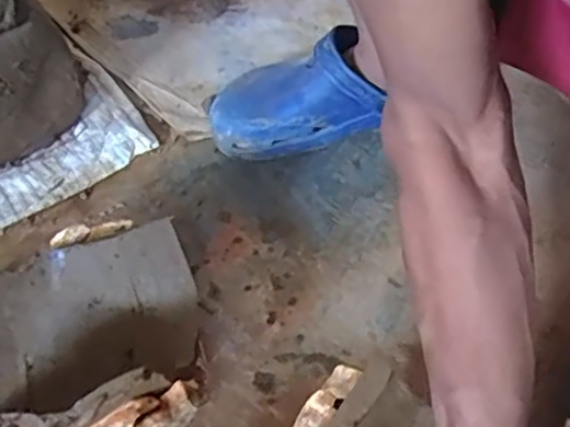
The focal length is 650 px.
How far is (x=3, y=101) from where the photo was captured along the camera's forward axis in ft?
2.054

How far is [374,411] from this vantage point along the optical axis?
0.379 meters

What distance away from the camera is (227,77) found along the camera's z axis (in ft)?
2.449

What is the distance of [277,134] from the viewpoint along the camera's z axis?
2.063 feet

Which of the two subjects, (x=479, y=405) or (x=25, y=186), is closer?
(x=479, y=405)

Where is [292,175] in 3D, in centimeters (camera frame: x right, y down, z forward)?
(0.7, -3.7, 63.8)

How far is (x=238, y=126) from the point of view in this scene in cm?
61.9

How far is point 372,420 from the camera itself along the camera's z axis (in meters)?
0.378

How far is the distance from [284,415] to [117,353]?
0.132 m

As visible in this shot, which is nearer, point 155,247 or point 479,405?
point 479,405

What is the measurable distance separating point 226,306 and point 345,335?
104 millimetres

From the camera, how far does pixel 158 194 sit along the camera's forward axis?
0.642m

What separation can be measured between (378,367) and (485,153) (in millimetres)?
144

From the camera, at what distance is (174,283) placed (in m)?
0.484

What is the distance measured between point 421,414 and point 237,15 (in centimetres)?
58.3

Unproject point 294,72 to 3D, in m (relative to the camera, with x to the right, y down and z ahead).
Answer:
(0.009, -0.136, 0.621)

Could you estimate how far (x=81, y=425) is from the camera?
1.250ft

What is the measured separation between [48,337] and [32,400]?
0.045m

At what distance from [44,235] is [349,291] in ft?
0.991

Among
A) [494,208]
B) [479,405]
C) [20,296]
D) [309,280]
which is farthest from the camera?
[309,280]

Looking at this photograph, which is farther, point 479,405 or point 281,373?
point 281,373

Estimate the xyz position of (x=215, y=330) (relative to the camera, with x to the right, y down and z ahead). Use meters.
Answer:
(-0.057, 0.096, 0.533)

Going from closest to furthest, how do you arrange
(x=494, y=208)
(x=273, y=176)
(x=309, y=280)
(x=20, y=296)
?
(x=494, y=208)
(x=20, y=296)
(x=309, y=280)
(x=273, y=176)
